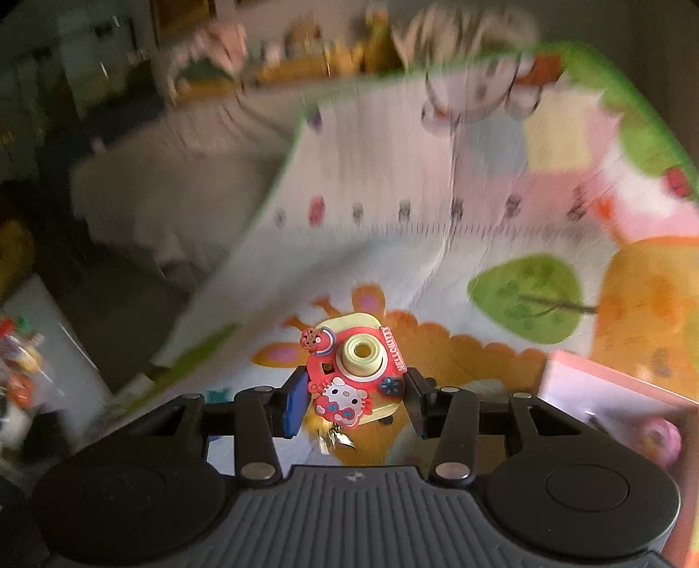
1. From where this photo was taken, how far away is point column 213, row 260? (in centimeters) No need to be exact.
Approximately 86 cm
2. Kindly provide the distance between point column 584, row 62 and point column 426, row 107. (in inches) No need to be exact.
Approximately 11 in
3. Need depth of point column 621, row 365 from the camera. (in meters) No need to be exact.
Approximately 0.28 m
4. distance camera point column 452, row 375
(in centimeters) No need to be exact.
Approximately 33 cm
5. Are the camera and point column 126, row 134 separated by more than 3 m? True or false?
False
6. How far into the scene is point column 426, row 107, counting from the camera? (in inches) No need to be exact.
Approximately 20 in
